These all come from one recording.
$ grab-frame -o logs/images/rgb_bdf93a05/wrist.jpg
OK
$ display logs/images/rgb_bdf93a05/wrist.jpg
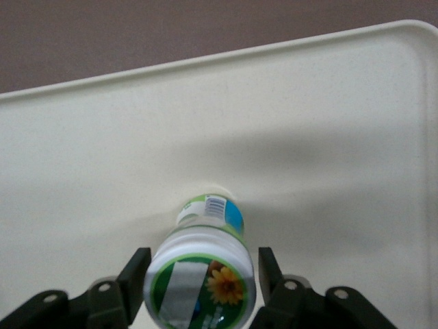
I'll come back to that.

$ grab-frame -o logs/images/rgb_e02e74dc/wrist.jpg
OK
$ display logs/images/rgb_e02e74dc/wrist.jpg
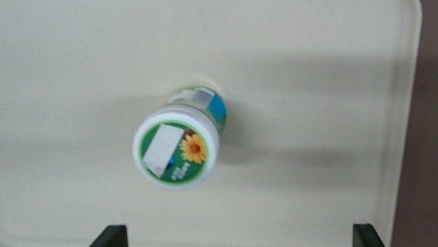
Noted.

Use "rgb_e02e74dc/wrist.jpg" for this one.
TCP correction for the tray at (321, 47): 2.1 in to the right, then 2.8 in up
